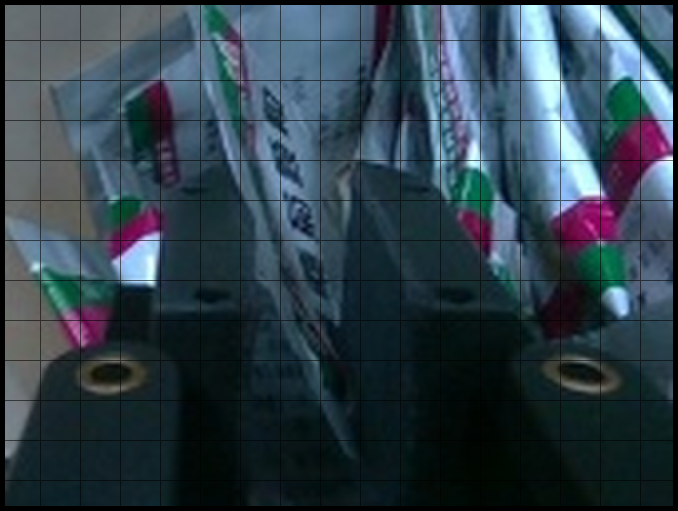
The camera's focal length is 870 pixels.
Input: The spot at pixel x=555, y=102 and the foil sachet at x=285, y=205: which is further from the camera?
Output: spot at pixel x=555, y=102
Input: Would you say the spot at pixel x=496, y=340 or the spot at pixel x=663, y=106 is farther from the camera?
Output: spot at pixel x=663, y=106
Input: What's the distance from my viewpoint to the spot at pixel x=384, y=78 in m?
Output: 0.145
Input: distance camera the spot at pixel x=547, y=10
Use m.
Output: 0.134
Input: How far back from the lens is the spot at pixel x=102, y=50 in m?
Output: 0.111
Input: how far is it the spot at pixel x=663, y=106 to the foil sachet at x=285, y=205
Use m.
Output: 0.058
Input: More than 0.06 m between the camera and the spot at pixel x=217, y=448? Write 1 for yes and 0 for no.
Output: 1
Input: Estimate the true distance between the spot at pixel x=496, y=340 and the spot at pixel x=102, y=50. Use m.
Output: 0.066
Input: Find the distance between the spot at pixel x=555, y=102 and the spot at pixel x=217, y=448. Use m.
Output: 0.077
